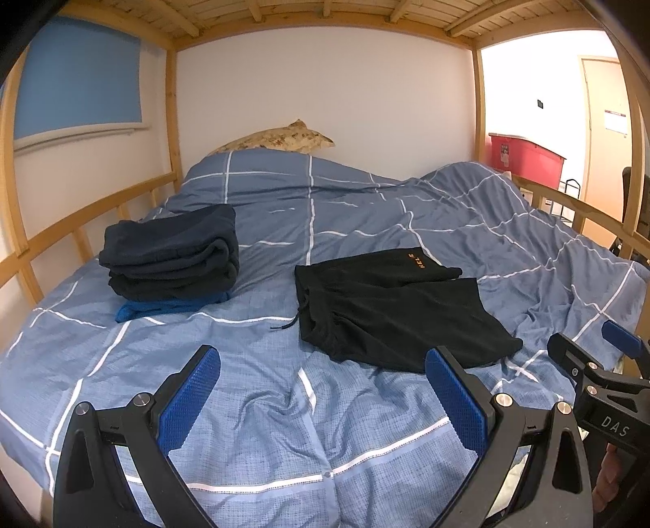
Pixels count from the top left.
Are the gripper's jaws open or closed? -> They are open.
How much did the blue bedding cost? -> The photo can't show what the bedding cost.
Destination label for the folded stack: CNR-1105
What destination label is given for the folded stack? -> CNR-1105
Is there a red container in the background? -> Yes, there is.
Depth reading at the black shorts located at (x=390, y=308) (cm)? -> Along the camera's viewing axis, the black shorts located at (x=390, y=308) is 38.8 cm out.
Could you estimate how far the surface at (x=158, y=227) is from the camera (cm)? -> Relative to the camera, the surface at (x=158, y=227) sits at a depth of 36.7 cm.
